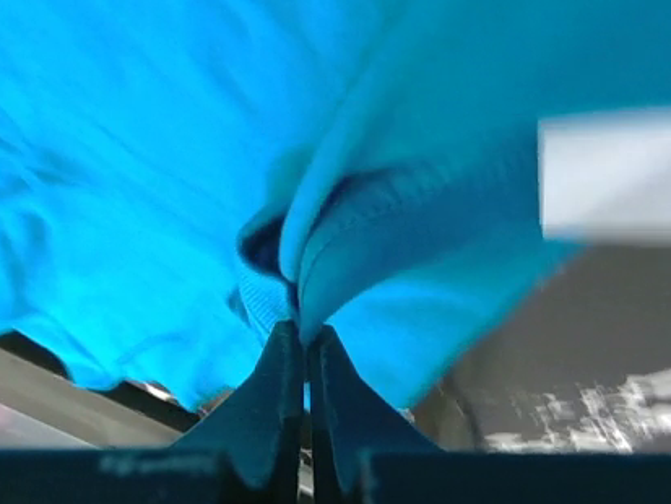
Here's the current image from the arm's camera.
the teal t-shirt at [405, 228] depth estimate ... 5 inches
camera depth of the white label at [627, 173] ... 4 inches
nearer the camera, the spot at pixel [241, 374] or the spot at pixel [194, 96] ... the spot at pixel [194, 96]
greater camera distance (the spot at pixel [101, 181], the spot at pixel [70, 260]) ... the spot at pixel [70, 260]
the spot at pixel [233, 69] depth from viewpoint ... 5 inches
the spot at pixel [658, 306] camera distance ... 6 inches
